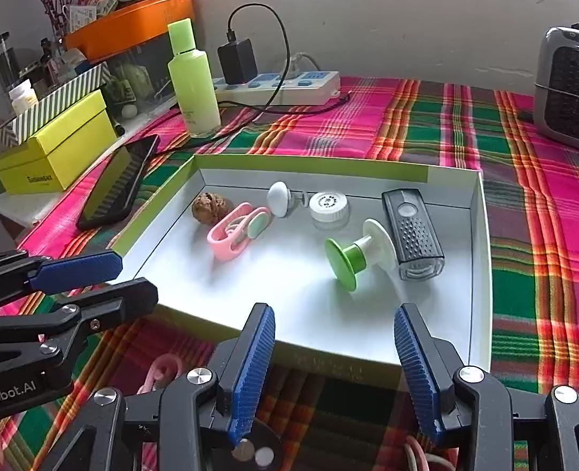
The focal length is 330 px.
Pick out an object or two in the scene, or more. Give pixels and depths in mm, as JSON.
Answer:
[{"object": "dark grater", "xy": [413, 232], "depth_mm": 185}, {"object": "round black disc", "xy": [254, 462], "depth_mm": 121}]

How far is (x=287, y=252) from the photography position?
22.6 cm

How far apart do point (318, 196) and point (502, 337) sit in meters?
0.154

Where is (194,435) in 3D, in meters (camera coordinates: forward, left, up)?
(0.059, 0.022, -0.042)

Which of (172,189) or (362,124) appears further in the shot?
(362,124)

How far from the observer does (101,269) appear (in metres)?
0.170

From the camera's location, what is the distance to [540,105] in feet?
0.841

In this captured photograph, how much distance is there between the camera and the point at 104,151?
47.3cm

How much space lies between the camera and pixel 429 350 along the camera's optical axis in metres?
0.083

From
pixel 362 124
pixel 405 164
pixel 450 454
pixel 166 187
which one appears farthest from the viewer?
pixel 362 124

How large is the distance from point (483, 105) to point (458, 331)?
33.6 cm

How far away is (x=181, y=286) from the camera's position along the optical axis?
0.729ft

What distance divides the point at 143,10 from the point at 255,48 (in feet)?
0.798

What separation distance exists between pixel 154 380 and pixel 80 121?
43.3 centimetres

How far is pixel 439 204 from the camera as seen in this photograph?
22.5 centimetres

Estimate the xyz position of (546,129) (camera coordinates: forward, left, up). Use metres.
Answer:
(0.264, -0.277, 0.117)

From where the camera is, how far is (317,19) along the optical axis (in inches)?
19.70

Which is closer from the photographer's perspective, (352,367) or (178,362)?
(352,367)
